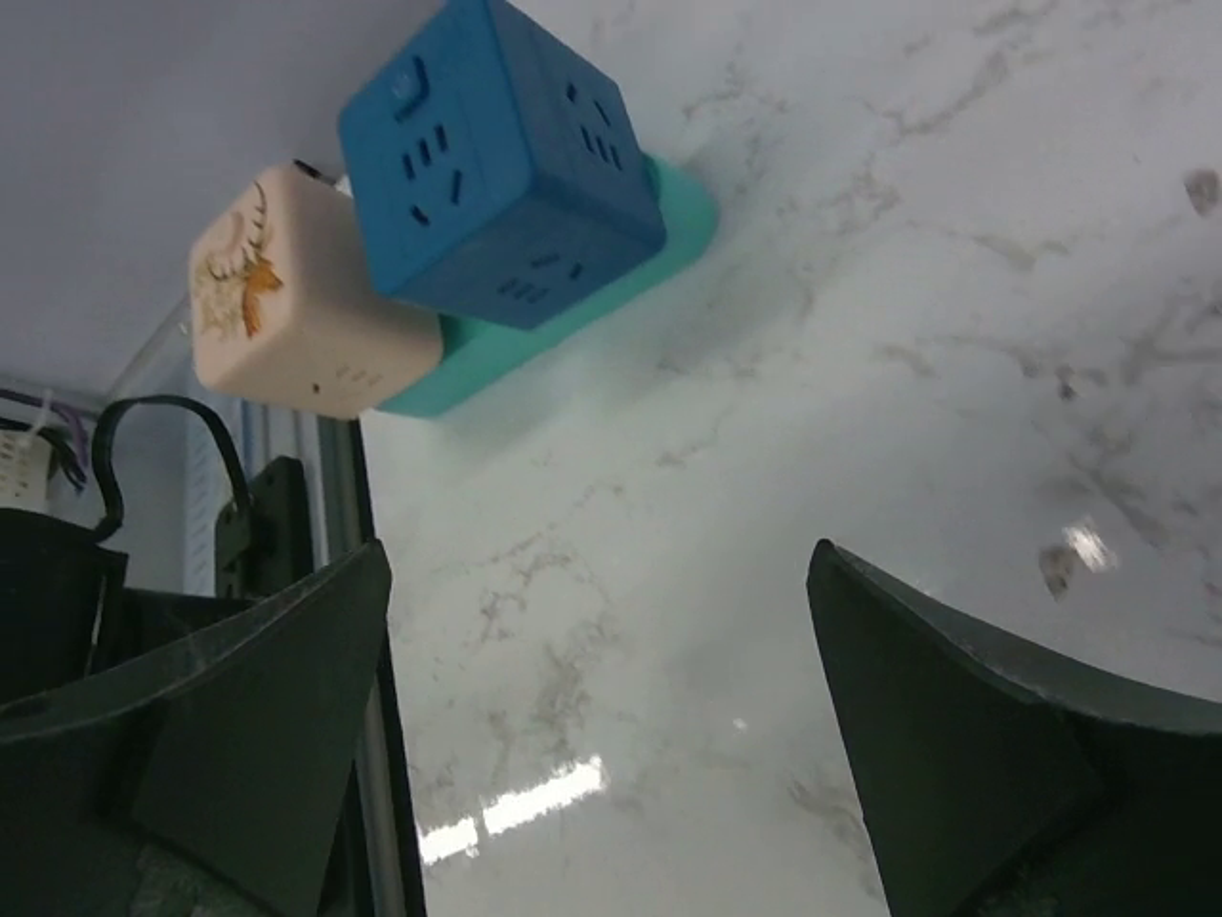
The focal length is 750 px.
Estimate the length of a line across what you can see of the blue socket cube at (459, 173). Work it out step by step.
Physical size ~ 7.9 cm
Edge pixels: (356, 204), (629, 123)
Size in pixels = sqrt((629 - 356)**2 + (204 - 123)**2) = 285 px
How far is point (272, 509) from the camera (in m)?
0.353
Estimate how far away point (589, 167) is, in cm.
18.5
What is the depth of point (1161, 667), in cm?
14.0
